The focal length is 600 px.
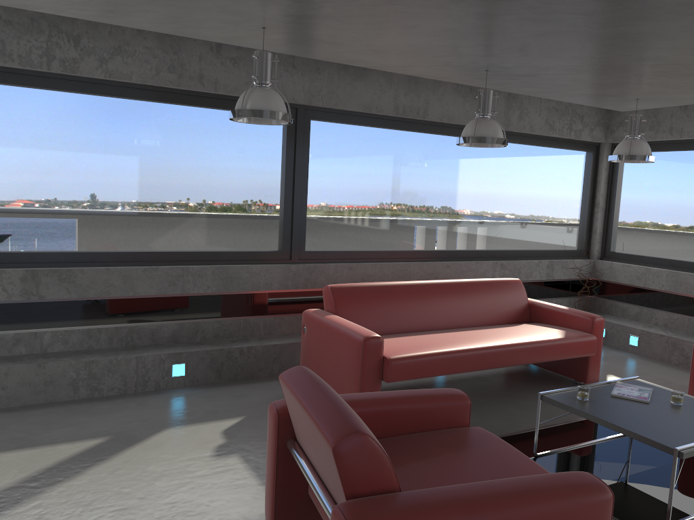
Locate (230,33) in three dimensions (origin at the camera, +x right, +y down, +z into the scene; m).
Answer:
(-0.74, -1.45, 3.84)

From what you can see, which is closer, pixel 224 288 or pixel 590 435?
pixel 590 435

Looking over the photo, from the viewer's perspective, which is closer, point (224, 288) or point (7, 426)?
point (7, 426)

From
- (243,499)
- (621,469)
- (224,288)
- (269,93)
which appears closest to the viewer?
(243,499)

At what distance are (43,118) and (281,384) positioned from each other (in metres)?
3.29

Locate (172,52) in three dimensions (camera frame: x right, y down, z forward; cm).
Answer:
(-143, -170, 491)

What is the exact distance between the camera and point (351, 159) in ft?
19.7

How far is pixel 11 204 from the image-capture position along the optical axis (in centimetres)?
461

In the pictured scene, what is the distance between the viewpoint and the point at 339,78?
5.68 meters

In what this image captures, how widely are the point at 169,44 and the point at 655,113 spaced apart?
5.47 metres

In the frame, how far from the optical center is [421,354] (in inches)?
174

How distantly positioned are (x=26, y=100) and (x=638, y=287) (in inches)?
264

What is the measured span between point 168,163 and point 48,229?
1090 millimetres

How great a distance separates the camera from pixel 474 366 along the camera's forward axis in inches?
184

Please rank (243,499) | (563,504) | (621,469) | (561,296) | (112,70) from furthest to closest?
(561,296) > (112,70) > (621,469) > (243,499) > (563,504)

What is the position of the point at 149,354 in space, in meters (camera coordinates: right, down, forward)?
(-1.58, 0.76, 4.82)

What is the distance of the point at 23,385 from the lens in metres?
4.38

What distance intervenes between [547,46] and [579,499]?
9.09 feet

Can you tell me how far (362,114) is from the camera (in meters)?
5.93

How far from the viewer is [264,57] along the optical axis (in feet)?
11.9

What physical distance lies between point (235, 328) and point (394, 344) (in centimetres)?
161

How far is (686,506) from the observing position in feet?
11.2
